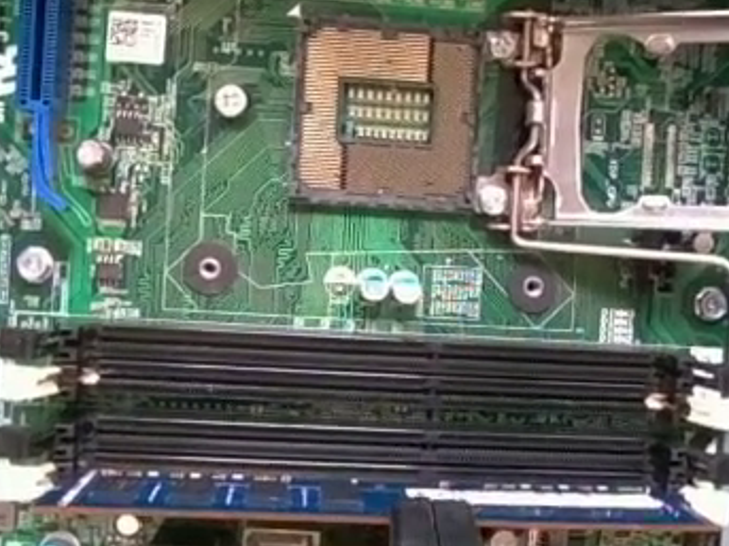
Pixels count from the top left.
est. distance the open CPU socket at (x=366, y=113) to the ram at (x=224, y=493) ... 89 mm
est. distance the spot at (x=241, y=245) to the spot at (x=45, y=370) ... 50 mm
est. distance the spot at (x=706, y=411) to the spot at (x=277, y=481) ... 96 mm
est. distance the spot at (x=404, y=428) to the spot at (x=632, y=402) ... 53 mm
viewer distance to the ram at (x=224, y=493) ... 176 mm
